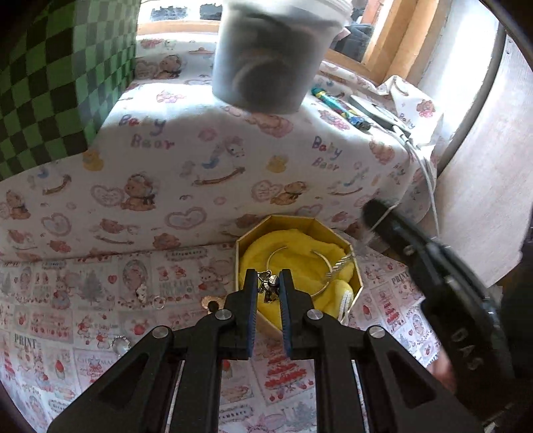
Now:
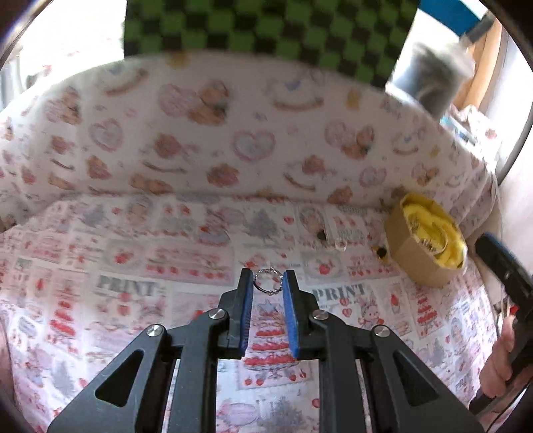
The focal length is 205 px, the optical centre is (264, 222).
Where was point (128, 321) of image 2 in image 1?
[31, 365]
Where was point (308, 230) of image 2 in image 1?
[129, 288]
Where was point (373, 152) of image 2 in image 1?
[164, 196]
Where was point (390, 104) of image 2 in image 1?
[145, 136]
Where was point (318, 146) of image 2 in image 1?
[100, 211]
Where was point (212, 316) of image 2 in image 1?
on the gripper
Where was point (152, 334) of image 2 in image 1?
on the gripper
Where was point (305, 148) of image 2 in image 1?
[92, 215]
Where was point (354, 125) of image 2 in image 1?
[116, 181]
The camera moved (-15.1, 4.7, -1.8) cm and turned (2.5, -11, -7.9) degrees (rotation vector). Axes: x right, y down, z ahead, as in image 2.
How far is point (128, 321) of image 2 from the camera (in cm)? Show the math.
In image 1: (31, 365)
Lens distortion: too large to triangulate
Depth by eye ≈ 10.9 cm
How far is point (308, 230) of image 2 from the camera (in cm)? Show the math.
In image 1: (129, 288)
Lens distortion: too large to triangulate
Depth by eye ≈ 19.8 cm
